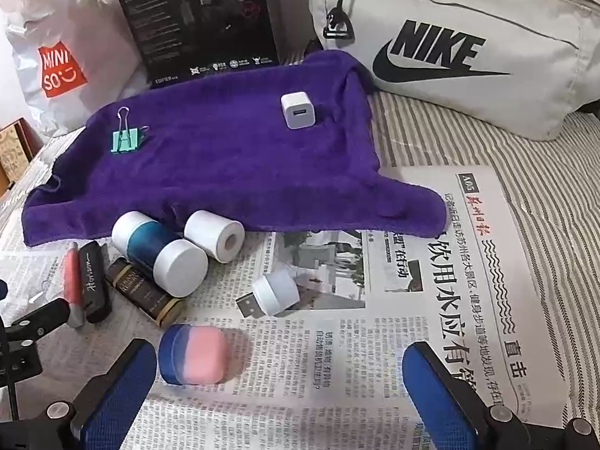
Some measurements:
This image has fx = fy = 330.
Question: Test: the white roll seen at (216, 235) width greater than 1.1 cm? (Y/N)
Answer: Y

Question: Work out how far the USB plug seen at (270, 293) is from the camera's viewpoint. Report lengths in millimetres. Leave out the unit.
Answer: 181

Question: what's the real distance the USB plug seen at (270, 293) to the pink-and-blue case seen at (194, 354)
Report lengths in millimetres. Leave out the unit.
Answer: 54

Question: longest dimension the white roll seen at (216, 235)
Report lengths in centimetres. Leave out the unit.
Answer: 4.1

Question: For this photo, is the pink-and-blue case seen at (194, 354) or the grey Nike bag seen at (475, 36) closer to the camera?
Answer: pink-and-blue case

